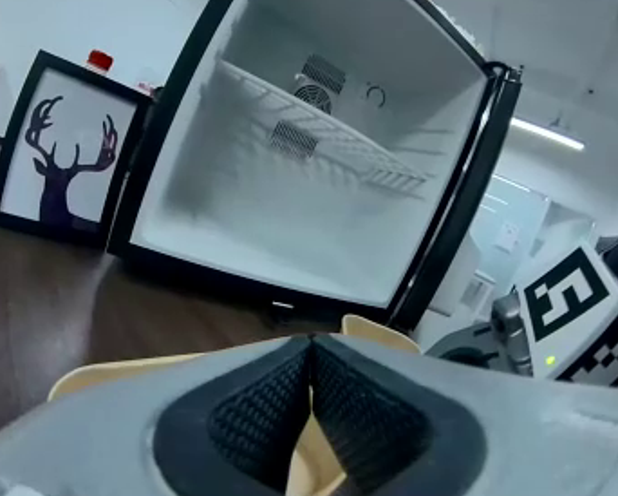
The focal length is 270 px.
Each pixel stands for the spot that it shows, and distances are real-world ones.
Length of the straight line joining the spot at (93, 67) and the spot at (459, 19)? approximately 427.3 cm
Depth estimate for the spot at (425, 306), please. approximately 42.4 cm
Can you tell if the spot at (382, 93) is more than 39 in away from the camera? no
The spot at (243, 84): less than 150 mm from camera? no
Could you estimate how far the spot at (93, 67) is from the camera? approximately 23.7 cm
